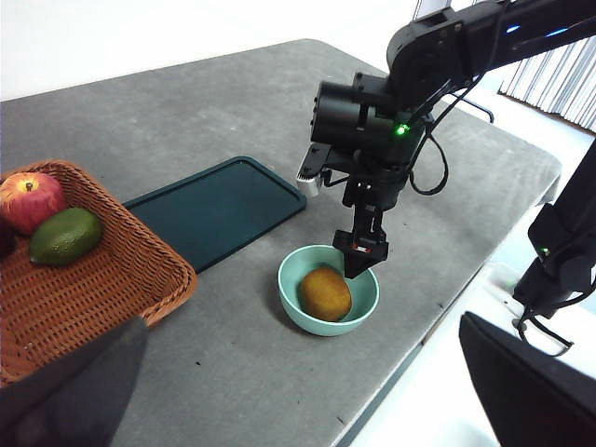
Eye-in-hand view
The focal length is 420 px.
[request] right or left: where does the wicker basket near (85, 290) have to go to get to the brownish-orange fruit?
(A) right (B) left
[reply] A
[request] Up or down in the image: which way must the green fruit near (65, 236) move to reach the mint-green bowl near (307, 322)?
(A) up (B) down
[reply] B
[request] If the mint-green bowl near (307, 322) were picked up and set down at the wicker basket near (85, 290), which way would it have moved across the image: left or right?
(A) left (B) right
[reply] A
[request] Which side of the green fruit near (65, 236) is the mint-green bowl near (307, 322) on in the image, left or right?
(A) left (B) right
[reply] B
